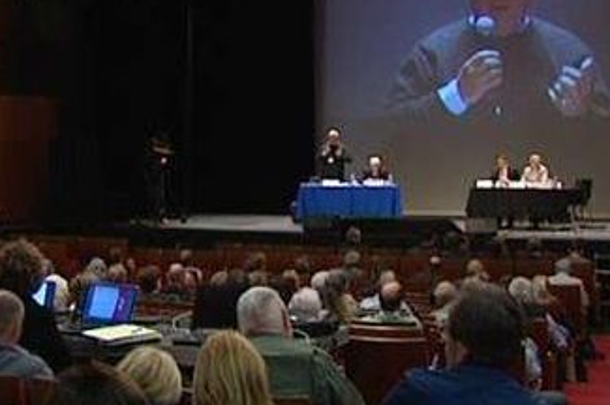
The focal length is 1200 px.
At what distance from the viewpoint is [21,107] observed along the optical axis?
59.0 feet

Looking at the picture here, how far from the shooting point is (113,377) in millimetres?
2886

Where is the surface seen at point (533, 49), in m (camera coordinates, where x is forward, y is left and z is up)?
(17.94, -3.45, 2.30)

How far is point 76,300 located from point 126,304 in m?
1.05

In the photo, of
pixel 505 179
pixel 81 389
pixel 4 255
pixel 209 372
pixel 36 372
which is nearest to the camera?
pixel 81 389

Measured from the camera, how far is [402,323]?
740 cm

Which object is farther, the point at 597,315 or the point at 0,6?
the point at 0,6

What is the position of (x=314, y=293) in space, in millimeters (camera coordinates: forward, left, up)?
(7059, -56, -535)

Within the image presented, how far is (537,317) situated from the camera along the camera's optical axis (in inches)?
336

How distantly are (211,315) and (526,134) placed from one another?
40.5 ft

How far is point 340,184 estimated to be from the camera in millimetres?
16624

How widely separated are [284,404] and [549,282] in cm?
720

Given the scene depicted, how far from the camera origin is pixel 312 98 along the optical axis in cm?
1952

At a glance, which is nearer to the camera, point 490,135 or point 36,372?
point 36,372

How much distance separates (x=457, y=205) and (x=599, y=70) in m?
3.04

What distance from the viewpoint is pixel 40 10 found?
60.5ft

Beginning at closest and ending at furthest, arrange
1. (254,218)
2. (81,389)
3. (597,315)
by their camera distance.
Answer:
(81,389), (597,315), (254,218)

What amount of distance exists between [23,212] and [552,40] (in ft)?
27.3

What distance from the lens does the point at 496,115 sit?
59.8ft

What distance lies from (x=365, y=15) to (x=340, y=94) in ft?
4.34

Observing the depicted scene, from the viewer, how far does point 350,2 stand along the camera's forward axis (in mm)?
19117

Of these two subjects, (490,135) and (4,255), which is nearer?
(4,255)

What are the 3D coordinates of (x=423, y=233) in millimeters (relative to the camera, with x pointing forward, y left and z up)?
(15815, -1564, -409)
